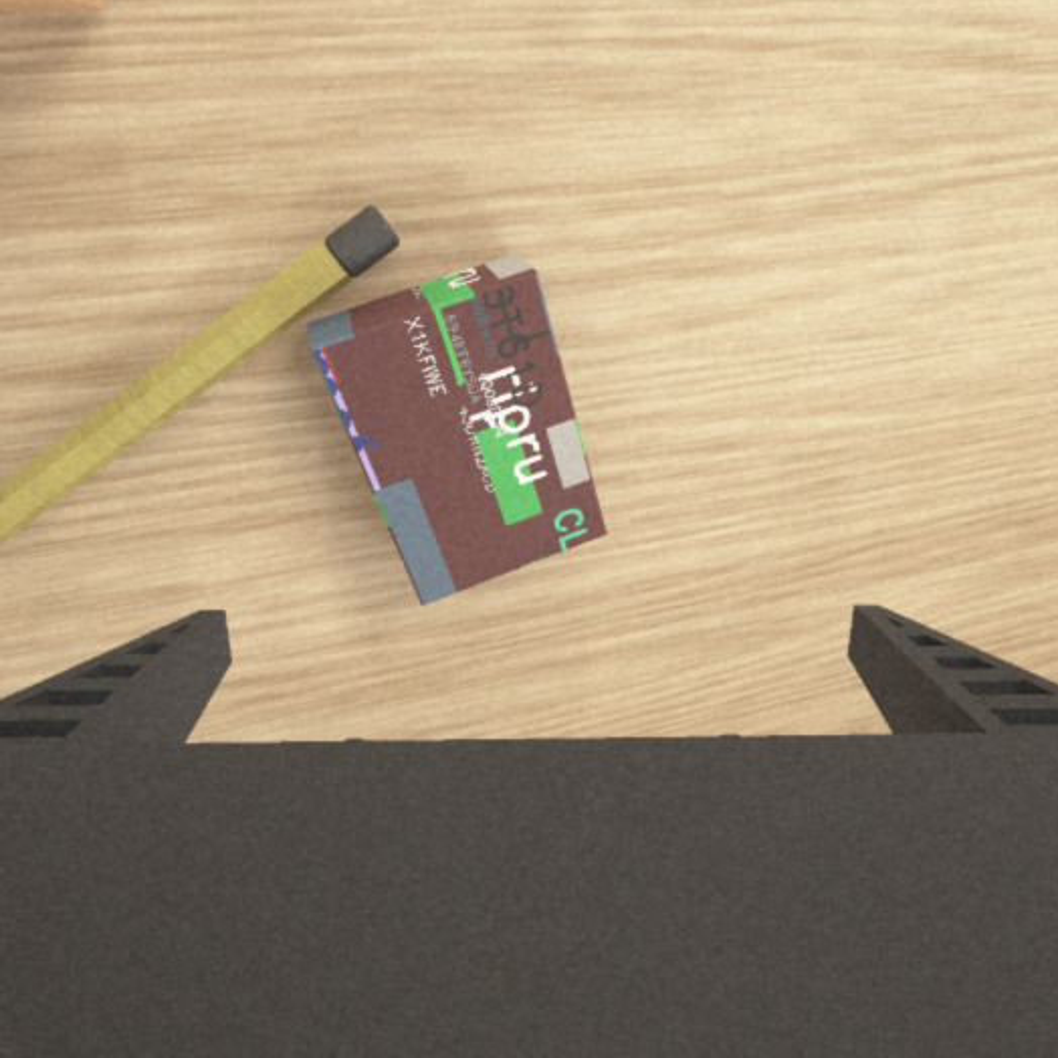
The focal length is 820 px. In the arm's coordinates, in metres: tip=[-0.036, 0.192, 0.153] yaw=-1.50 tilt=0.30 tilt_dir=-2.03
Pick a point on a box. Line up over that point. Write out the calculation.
Box: at (463, 425)
Spot straight below the gripper: (460, 449)
Gap right in the picture ≈ 0.000 m
Gap up in the picture ≈ 0.007 m
Picture right, in the arm's axes = (cos(yaw), sin(yaw)) = (cos(-1.50), sin(-1.50)) = (0.071, -0.997)
Picture up, in the arm's axes = (-sin(yaw), cos(yaw)) = (0.997, 0.071)
Move = gap right × picture right + gap up × picture up = 0.000 × (0.071, -0.997) + 0.007 × (0.997, 0.071) = (0.007, 0.000) m
Goal = tip + move = (-0.036, 0.192) + (0.007, 0.000) = (-0.029, 0.192) m
Length of the move = √(0.007² + 0.000²) = 0.007 m
Lined up before the move (within 0.02 m)? 0.007 < 0.02, so yes
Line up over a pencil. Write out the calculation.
Pencil: at (194, 368)
Spot straight below the gripper: (460, 449)
Gap right in the picture ≈ -0.057 m
Gap up in the picture ≈ 0.021 m
Picture right, in the arm's axes = (cos(yaw), sin(yaw)) = (cos(-1.50), sin(-1.50)) = (0.071, -0.997)
Picture up, in the arm's axes = (-sin(yaw), cos(yaw)) = (0.997, 0.071)
Move = gap right × picture right + gap up × picture up = -0.057 × (0.071, -0.997) + 0.021 × (0.997, 0.071) = (0.017, 0.058) m
Goal = tip + move = (-0.036, 0.192) + (0.017, 0.058) = (-0.019, 0.250) m
Length of the move = √(0.017² + 0.058²) = 0.060 m
Lined up before the move (within 0.02 m)? 0.060 ≥ 0.02, so no
